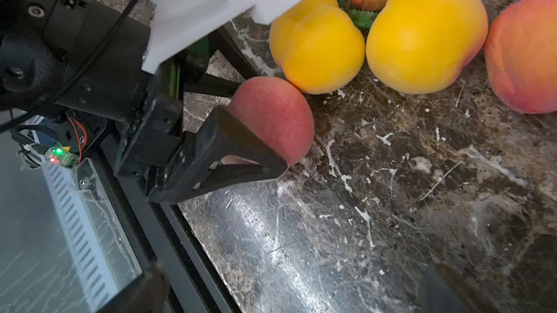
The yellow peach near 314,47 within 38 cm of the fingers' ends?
Yes
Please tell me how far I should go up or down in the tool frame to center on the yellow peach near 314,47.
Up by 4.7 cm
